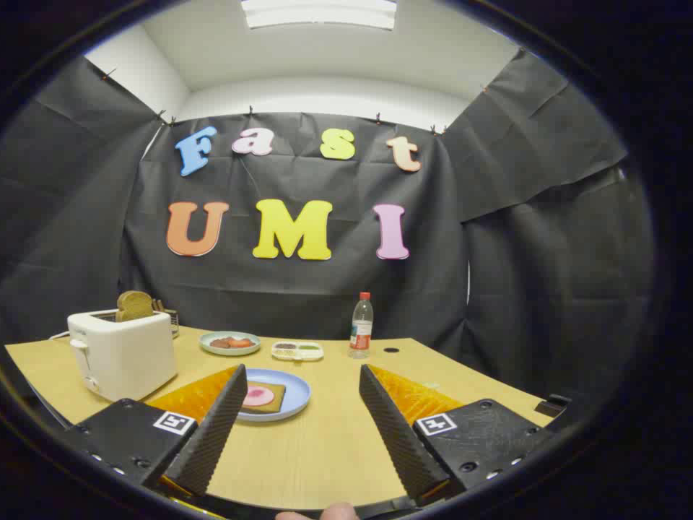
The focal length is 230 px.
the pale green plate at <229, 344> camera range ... 0.613 m
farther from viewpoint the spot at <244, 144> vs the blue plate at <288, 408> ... the spot at <244, 144>
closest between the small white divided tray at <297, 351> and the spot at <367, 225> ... the small white divided tray at <297, 351>
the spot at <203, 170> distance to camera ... 0.966 m
